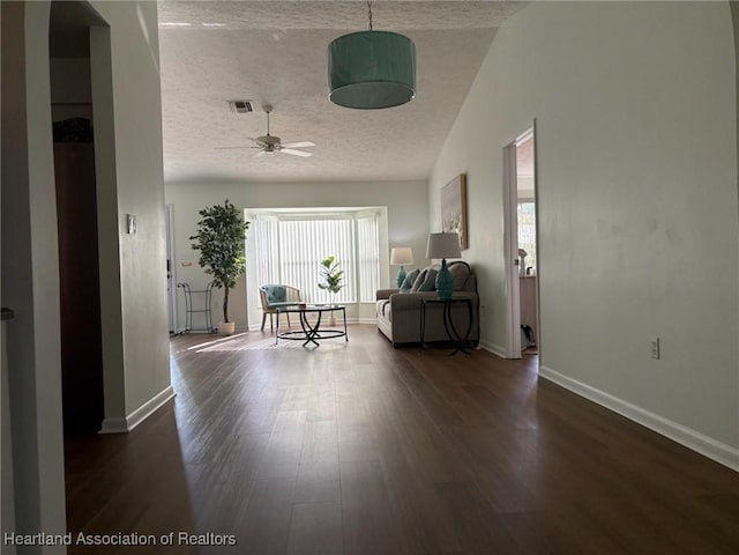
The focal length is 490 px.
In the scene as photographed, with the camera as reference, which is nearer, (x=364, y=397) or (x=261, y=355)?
(x=364, y=397)

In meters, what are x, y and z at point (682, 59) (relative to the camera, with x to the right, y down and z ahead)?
(1.51, -1.05, 2.36)

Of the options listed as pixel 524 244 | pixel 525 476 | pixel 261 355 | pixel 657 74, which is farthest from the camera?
pixel 524 244

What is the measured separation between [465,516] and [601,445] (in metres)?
1.04

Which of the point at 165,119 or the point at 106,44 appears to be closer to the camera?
the point at 106,44

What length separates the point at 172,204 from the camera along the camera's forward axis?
8.68 meters

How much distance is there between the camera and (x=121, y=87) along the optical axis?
3.07m

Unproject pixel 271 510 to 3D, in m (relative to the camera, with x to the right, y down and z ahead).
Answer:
(-0.36, 0.86, 1.82)

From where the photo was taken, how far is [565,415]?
293 cm

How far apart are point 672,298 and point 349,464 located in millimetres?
1814

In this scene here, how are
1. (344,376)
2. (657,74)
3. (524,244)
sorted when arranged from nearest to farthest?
(657,74), (344,376), (524,244)

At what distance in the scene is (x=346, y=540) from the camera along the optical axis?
1592mm

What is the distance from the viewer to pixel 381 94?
338 centimetres

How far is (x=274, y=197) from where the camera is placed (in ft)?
29.2

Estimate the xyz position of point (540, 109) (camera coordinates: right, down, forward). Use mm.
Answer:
(1411, -1382, 4035)

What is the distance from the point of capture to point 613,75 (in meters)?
2.96

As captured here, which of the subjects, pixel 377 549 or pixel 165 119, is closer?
pixel 377 549

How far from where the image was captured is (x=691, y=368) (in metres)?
2.38

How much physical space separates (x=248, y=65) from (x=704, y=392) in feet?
16.9

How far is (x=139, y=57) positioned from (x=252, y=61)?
2.15 m

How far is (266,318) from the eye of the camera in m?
8.90

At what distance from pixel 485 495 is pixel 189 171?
25.0ft

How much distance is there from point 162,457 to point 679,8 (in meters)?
3.35
